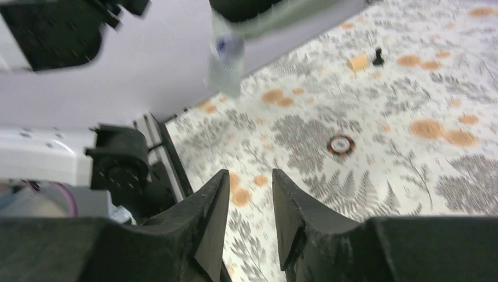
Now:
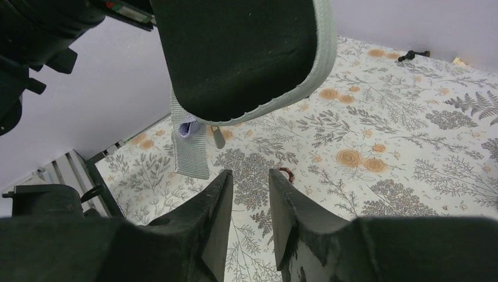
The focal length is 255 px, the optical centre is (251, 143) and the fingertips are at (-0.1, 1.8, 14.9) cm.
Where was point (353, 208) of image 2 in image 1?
[425, 183]
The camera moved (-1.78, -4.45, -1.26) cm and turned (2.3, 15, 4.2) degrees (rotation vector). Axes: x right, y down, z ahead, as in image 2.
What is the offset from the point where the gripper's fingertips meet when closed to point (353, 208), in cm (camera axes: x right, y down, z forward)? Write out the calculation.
Match in image 1: (425, 183)
Lens distortion: small
Without the rotation = (425, 183) rotated by (-2.3, -15, -4.2) degrees = (343, 179)
Parallax in y = 179 - 208 = -29 px
Pixels from centre = 179 - 143 = 36 px
Depth = (focal length * move down - pixels from centre * move ahead) / parallax = (255 * (-4.45) - 36 * (-1.26)) / (-29) = (-1134.75 - (-45.36)) / (-29) = -1089.39 / (-29) = 37.6 cm
Right of the camera ≈ 15.3 cm
Down from the camera ≈ 9.6 cm
From the fingertips = (right, down, depth) - fingertips = (15.3, 9.6, 37.6) - (-0.1, 1.8, 14.9) = (15.4, 7.8, 22.7) cm
Between the fingers? no
